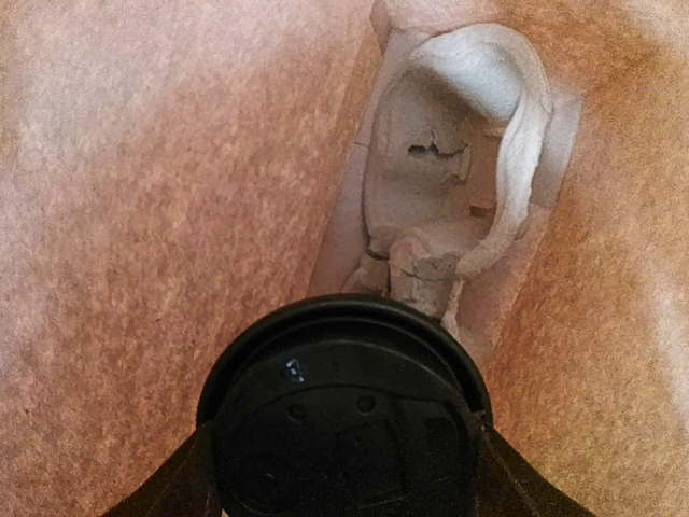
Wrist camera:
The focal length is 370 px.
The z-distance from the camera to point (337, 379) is 3.1 in.
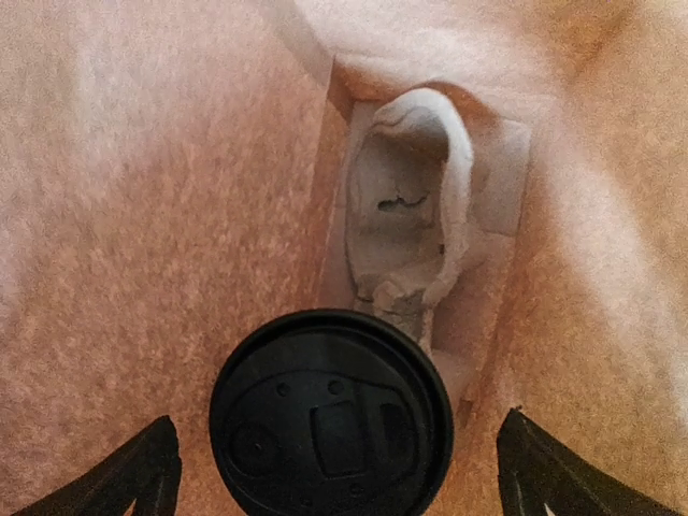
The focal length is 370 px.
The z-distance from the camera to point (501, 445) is 3.6 in.
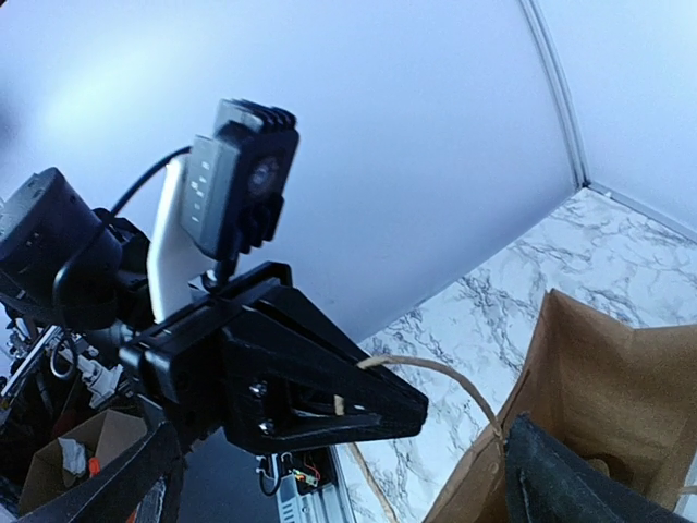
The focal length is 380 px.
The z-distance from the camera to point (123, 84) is 19.0 in.
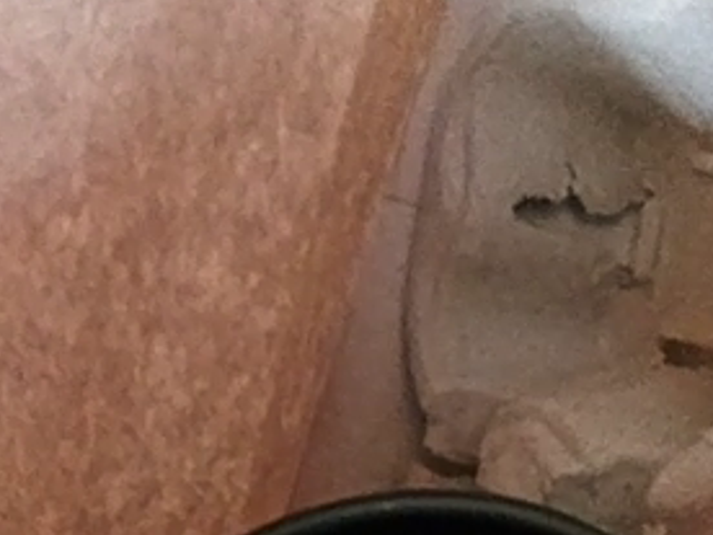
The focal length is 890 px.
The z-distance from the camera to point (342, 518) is 3.5 in.
